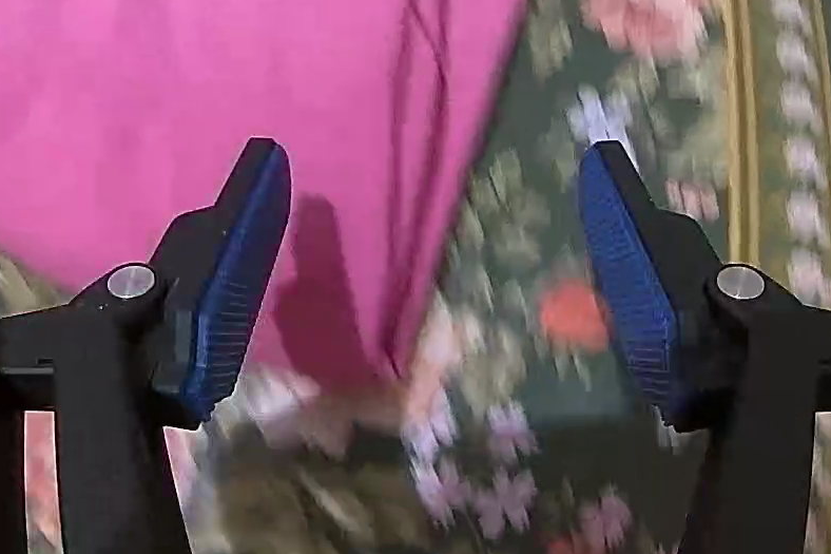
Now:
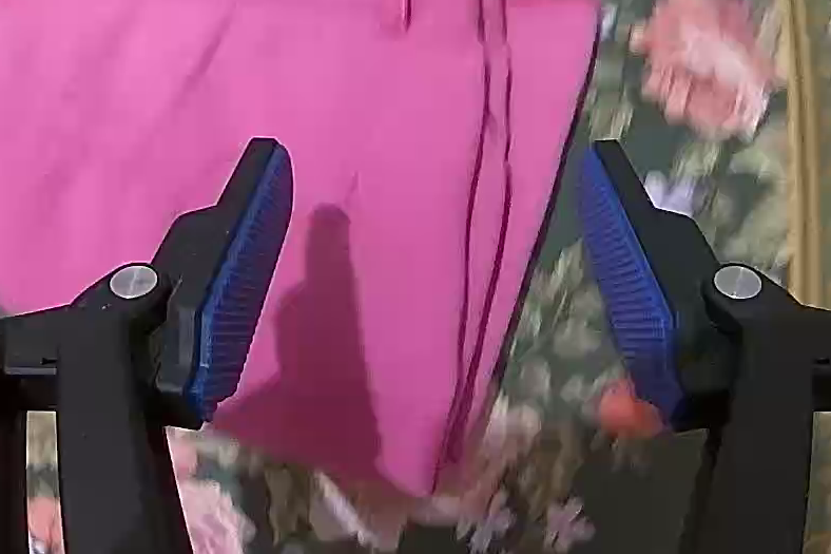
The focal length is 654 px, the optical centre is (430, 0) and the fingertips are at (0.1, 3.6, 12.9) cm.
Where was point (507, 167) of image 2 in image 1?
[442, 72]
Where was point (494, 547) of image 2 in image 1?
[438, 454]
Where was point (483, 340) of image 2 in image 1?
[419, 238]
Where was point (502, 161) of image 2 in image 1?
[435, 65]
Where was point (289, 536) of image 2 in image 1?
[239, 444]
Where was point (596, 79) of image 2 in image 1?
[538, 6]
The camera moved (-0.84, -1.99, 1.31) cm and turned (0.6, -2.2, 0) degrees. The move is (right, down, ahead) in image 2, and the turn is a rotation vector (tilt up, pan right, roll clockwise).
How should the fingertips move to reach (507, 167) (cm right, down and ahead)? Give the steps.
In image 1: (442, 72)
Lens distortion: small
Without the rotation = (442, 72) rotated by (-0.6, 2.2, 0) degrees = (467, 79)
Parallax in y = 79 - 167 = -88 px
Pixels from centre = 79 - 0 = 79 px
Depth = (focal length · move down - pixels from centre · move ahead) / parallax = (654 · (-1.99) - 79 · 1.31) / (-88) = (-1301.46 - 103.49) / (-88) = -1404.95 / (-88) = 16.0 cm
Right of the camera = (x - centre x) · depth / focal length = (507 - 430) · 16.0 / 654 = 1.9 cm
Down from the camera = (y - centre y) · depth / focal length = (167 - 0) · 16.0 / 654 = 4.1 cm
From the fingertips = (right, down, depth) - fingertips = (1.9, 4.1, 16.0) - (0.1, 3.6, 12.9) = (1.8, 0.5, 3.1) cm
Between the fingers? no
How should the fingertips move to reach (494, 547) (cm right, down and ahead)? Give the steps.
In image 1: (438, 454)
Lens distortion: too large to triangulate
Estimated depth ≈ 11.2 cm
Right of the camera ≈ 1.5 cm
Down from the camera ≈ 12.8 cm
From the fingertips = (right, down, depth) - fingertips = (1.5, 12.8, 11.2) - (0.1, 3.6, 12.9) = (1.4, 9.2, -1.7) cm
Between the fingers? no
